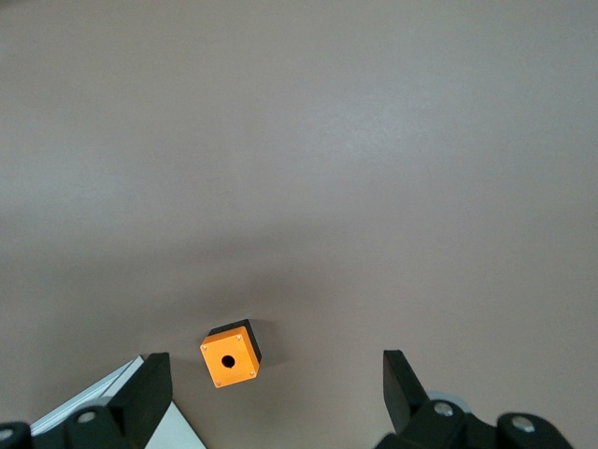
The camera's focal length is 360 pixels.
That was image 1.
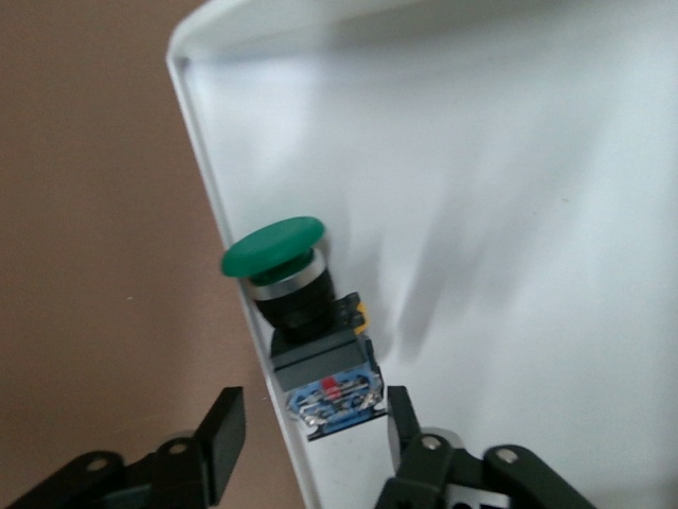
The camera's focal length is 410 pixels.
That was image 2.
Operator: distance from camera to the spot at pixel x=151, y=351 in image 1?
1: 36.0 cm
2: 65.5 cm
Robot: 2
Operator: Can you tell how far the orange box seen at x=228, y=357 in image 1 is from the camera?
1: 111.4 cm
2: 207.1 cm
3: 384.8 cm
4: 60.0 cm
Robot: 4
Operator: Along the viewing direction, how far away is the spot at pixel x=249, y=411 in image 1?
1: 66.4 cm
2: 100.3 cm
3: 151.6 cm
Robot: 1
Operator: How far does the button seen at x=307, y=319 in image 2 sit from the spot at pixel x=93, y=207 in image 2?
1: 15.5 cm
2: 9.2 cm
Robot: 1
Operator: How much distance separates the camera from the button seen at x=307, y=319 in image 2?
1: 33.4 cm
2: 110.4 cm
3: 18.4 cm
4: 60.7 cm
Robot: 3
